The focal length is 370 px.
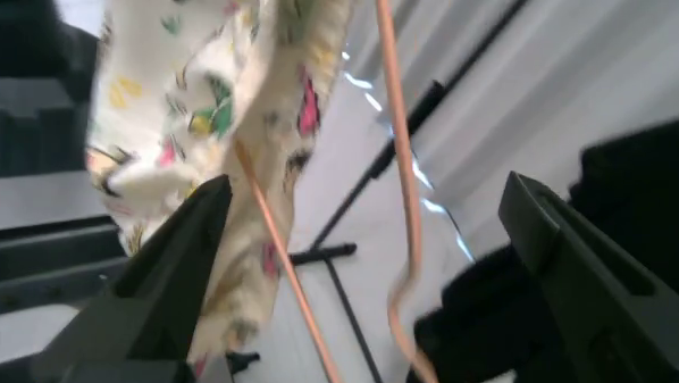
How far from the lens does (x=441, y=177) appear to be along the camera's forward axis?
1721 millimetres

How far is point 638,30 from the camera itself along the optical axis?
1007 mm

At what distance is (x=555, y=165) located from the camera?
124.5cm

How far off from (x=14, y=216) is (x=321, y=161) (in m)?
1.308

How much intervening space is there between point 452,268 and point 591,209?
98.3cm

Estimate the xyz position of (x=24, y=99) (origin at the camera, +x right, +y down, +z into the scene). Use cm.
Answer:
(-30.2, -8.8, 34.8)

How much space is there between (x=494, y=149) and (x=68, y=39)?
4.521 feet

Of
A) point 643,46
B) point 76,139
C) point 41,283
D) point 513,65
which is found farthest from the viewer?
point 513,65

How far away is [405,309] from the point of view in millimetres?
1306

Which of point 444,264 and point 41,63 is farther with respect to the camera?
point 444,264

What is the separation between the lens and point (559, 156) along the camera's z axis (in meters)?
1.231

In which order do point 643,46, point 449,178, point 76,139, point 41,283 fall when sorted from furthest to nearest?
point 449,178 > point 643,46 > point 76,139 > point 41,283

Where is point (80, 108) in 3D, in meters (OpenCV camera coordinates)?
(-0.264, -0.084, 0.370)

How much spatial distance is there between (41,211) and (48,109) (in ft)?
0.391

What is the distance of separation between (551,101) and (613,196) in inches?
31.03

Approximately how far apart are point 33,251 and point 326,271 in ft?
3.333

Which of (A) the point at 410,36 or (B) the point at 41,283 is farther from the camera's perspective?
(A) the point at 410,36

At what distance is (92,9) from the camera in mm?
1475

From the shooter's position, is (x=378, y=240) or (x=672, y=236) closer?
(x=672, y=236)

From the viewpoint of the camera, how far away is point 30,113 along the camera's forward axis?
346 mm

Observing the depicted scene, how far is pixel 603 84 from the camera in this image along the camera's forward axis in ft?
3.585

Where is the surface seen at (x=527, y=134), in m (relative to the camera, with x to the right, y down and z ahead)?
(0.685, -0.207, 1.326)

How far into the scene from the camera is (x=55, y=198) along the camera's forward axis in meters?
0.307
